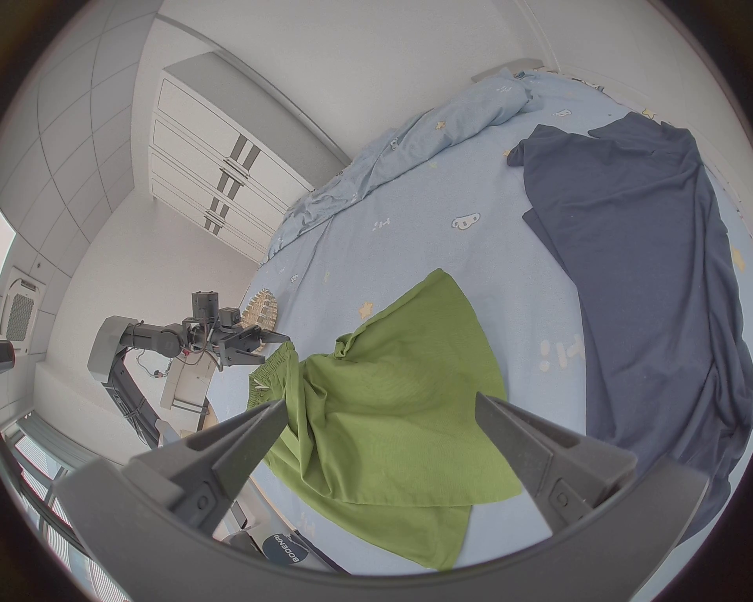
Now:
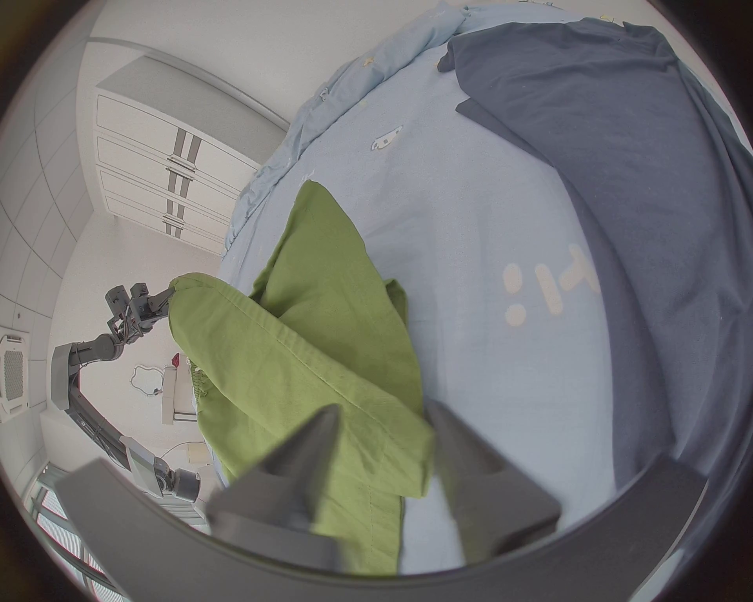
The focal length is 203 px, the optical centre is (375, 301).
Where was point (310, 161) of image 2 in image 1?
[382, 208]
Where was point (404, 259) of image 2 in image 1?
[484, 325]
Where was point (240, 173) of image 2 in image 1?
[292, 190]
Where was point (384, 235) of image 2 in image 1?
hidden
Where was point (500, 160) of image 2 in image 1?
[548, 273]
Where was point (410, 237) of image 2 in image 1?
[488, 311]
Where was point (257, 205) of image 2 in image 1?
[312, 227]
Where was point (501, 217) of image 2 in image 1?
[543, 312]
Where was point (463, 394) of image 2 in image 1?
[515, 403]
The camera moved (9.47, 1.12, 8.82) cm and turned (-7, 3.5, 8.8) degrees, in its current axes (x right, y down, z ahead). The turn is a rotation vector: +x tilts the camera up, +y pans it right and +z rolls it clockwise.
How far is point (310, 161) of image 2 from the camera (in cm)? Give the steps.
Match in image 1: (382, 208)
Lens distortion: too large to triangulate
Depth by eye ≈ 41.1 cm
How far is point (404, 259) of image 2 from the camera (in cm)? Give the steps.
Match in image 1: (484, 325)
Lens distortion: too large to triangulate
Depth by eye ≈ 14.2 cm
